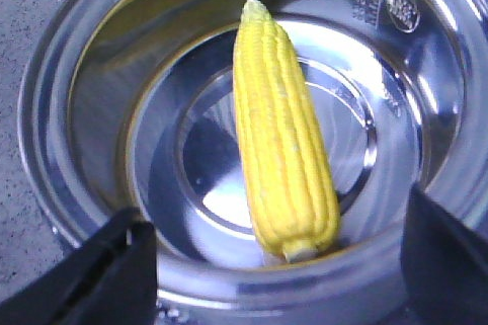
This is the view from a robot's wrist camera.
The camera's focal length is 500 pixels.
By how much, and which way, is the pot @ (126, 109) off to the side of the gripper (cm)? 9.2 centimetres to the left
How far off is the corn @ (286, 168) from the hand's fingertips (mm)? 142 millimetres
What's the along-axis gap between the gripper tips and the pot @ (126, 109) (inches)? 7.6 inches
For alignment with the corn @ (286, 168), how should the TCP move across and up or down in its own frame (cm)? 0.6 centimetres to the right, then 5.1 centimetres down
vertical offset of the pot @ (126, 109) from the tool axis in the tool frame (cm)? 4.2 centimetres down
